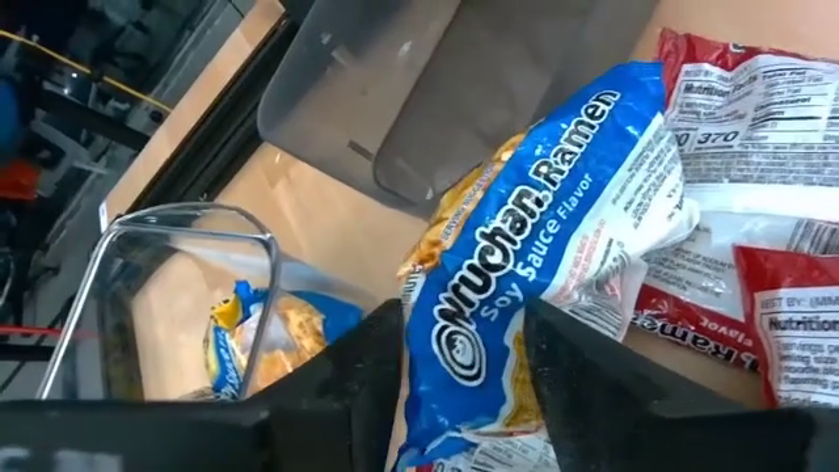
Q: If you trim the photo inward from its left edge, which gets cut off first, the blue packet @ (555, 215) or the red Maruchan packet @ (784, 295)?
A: The blue packet
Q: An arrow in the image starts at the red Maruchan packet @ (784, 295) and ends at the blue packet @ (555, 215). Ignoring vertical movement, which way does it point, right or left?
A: Left
